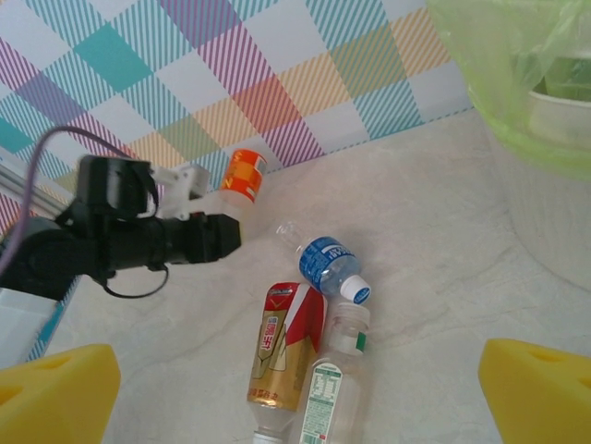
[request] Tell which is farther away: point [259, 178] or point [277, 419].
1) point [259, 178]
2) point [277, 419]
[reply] 1
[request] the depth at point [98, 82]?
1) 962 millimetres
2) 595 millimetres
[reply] 2
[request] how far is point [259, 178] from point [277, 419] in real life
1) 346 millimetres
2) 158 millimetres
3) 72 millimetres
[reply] 1
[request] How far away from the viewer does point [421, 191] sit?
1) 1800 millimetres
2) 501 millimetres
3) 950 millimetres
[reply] 2
